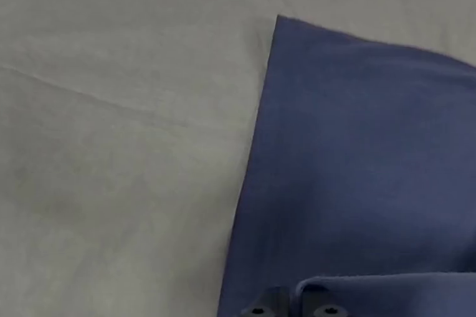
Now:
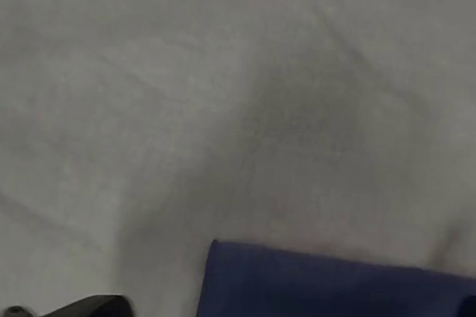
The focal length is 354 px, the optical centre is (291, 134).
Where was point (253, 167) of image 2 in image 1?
[249, 83]
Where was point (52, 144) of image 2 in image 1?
[129, 72]
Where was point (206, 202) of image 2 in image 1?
[224, 96]
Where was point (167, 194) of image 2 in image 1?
[202, 93]
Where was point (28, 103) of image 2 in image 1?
[109, 53]
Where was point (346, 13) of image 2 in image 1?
[300, 20]
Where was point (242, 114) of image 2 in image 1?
[242, 61]
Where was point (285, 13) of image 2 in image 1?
[266, 18]
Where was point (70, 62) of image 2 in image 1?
[137, 34]
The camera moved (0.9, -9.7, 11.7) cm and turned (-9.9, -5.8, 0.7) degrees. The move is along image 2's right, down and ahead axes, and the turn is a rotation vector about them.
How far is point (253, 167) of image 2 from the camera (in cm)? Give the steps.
Match in image 1: (249, 83)
Lens distortion: small
With the camera's turn undone = (249, 83) rotated by (9.9, 5.8, -0.7) degrees = (283, 19)
Shift in y = 19 - 167 = -148 px
Pixels from centre = 19 - 134 = -115 px
Depth = (focal length × move down - pixels from centre × move ahead) / shift = (354 × (-9.7) - (-115) × 11.7) / (-148) = (-3433.8 - (-1345.5)) / (-148) = -2088.3 / (-148) = 14.1 cm
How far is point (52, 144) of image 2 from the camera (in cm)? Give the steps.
Match in image 1: (129, 72)
Lens distortion: too large to triangulate
Estimated depth ≈ 14.1 cm
